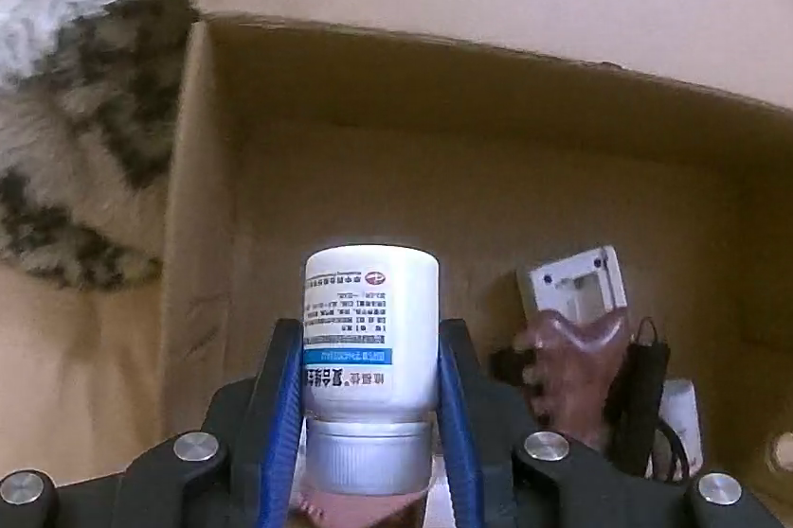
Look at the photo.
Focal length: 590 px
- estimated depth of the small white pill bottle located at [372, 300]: 10.3 cm
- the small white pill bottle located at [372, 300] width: 2.5 cm
